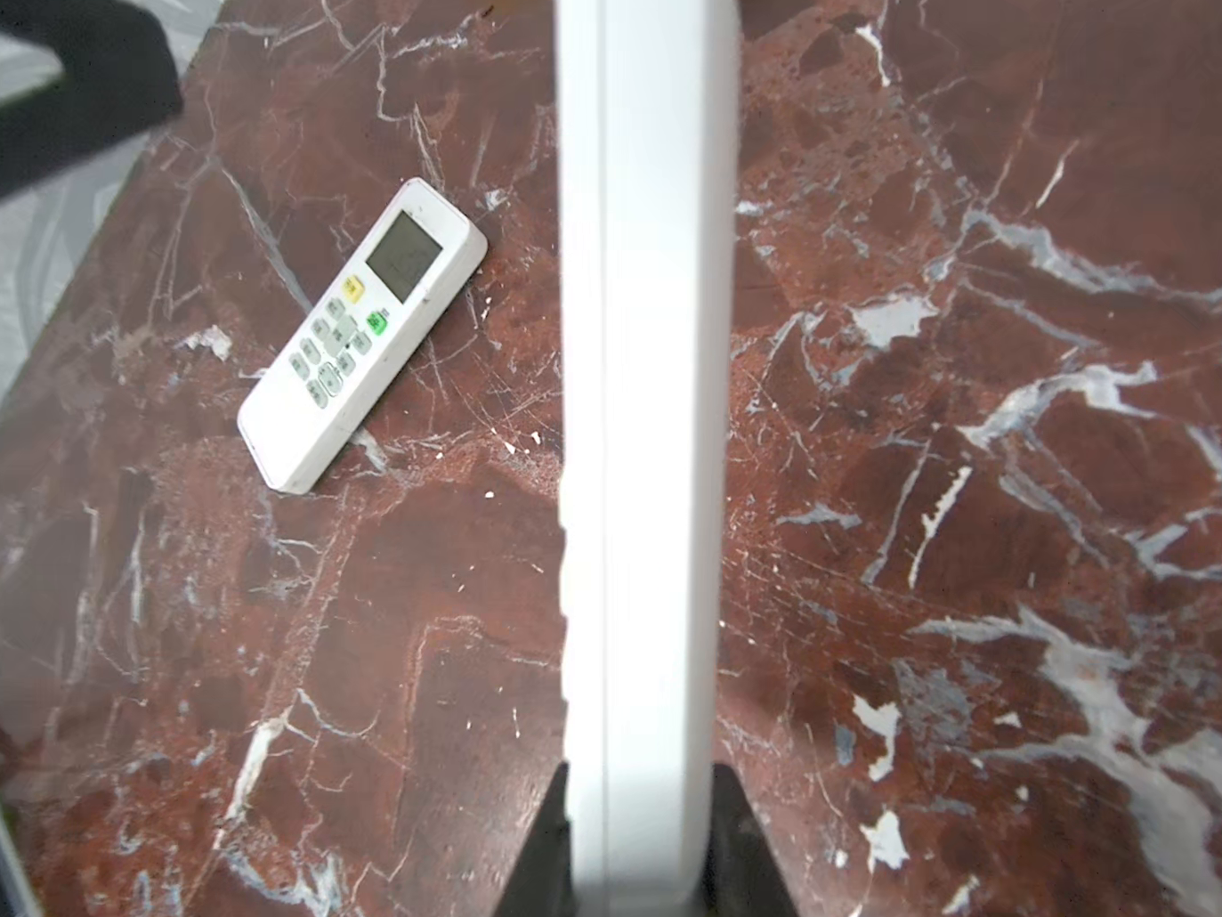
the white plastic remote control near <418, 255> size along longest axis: 13.0 centimeters
